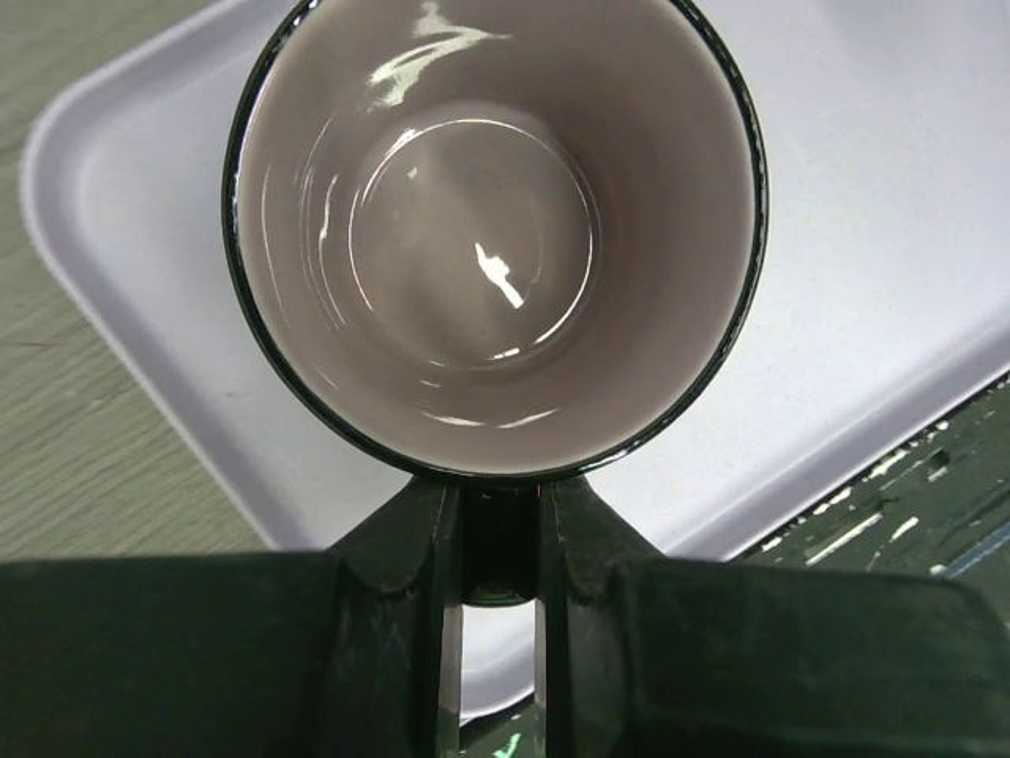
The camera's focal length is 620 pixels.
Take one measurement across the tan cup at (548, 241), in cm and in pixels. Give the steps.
Actual span ≈ 8.8 cm
Endpoints: (226, 241), (764, 241)
Apparent span = 764 − 226 = 538 px
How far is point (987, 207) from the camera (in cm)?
22.1
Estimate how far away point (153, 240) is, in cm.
17.0
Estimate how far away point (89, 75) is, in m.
0.160
